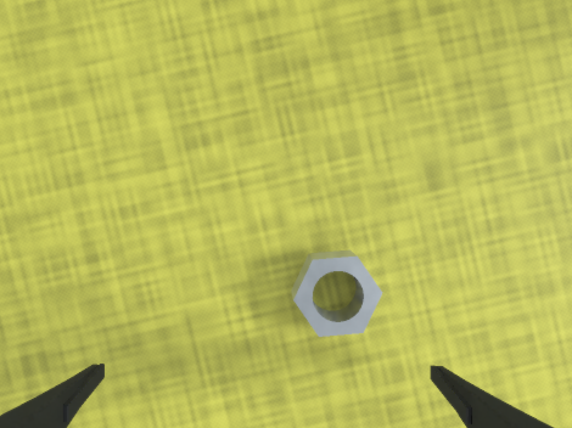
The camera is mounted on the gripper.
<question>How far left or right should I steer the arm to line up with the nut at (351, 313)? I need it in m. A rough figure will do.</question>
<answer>Right by 0.03 m</answer>
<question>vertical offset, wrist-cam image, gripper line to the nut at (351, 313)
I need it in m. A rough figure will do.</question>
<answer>Up by 0.02 m</answer>
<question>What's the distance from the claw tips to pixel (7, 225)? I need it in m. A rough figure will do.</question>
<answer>About 0.10 m</answer>
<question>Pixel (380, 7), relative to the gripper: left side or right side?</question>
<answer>Right</answer>
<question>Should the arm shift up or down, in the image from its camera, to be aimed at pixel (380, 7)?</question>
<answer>Up</answer>
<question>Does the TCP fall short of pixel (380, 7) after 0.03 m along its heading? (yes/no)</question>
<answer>No</answer>
